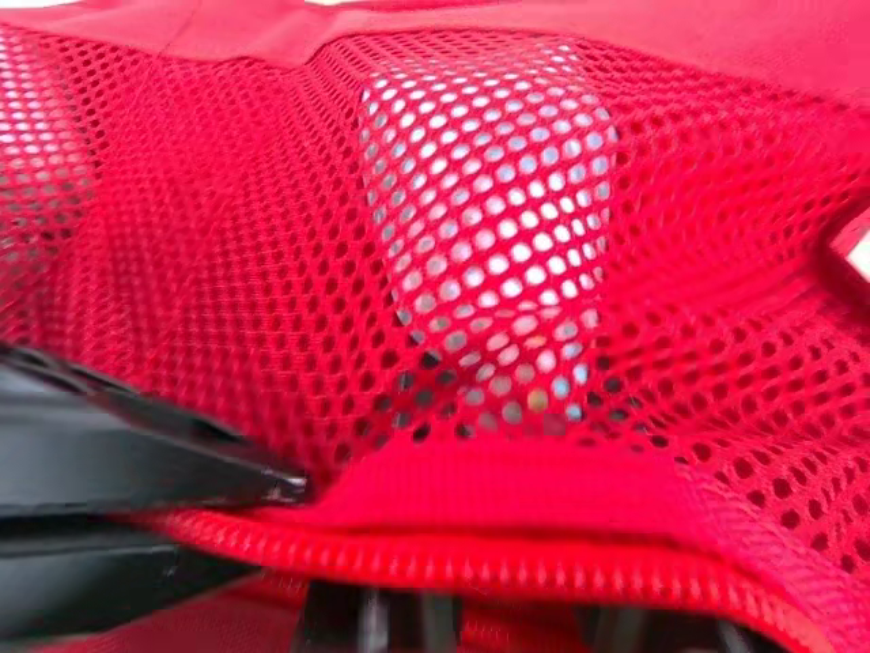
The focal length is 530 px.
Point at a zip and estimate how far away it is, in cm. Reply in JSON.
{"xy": [600, 570], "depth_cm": 5.7}
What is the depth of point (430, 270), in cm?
9.7
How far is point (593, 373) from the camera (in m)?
0.088
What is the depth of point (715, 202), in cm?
11.2
